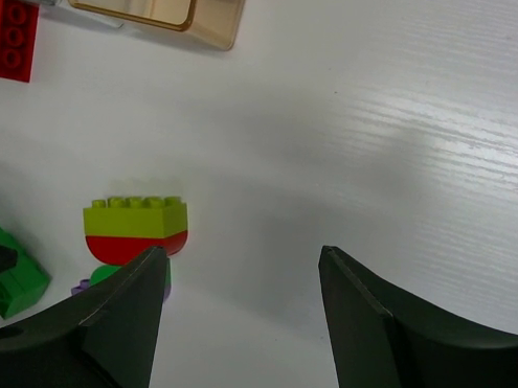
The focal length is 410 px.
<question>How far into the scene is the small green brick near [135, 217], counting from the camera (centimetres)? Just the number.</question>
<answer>26.5</answer>
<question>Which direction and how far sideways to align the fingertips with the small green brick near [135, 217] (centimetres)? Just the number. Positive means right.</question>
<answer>-7.0</answer>
